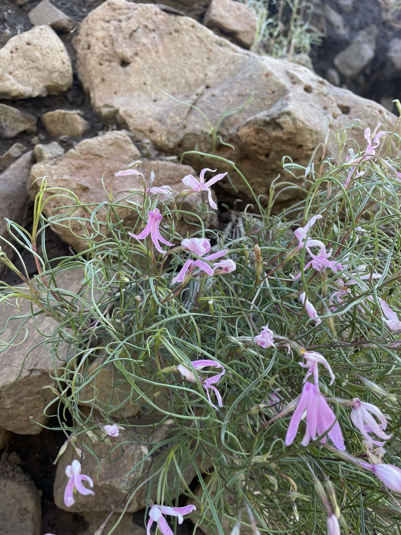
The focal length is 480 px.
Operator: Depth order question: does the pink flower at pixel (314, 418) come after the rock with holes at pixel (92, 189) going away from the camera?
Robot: No
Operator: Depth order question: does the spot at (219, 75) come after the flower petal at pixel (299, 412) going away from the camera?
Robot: Yes
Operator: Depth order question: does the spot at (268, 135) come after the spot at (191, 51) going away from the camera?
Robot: No
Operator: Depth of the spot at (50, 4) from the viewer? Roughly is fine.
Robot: About 488 millimetres
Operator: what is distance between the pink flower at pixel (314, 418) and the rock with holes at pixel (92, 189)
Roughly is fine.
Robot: About 262 millimetres
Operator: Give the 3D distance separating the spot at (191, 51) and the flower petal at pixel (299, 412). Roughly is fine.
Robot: About 403 millimetres
